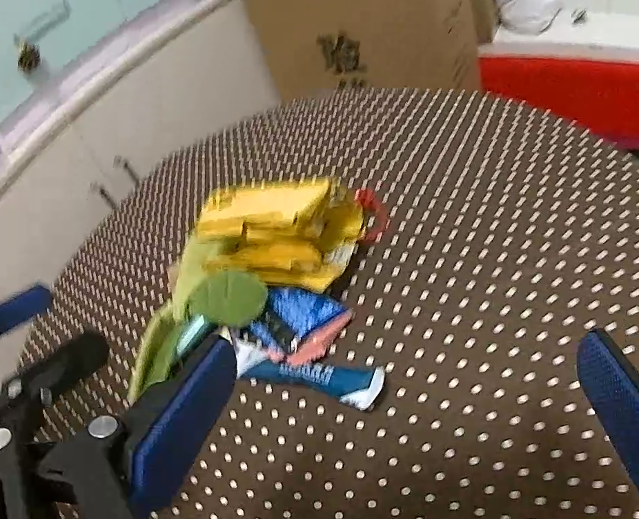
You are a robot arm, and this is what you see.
Which is nearer in depth, point x=240, y=5 or point x=547, y=215?
point x=547, y=215
What's the front-to-back distance from point x=299, y=473 to point x=539, y=94, relative to the camera? Report lengths in millimetres.
approx. 846 mm
Next, the distance between point x=448, y=359 and point x=246, y=66. Report lengths in millimetres.
approx. 954 mm
Less than 300 mm between the lens and point x=448, y=359? (Y/N)
Y
Where along the depth axis is point x=246, y=66, counting from the camera? Report lengths in millimetres.
approx. 966 mm
Point x=343, y=8 is how far from the camera? Report lengths in millimetres.
approx. 780 mm
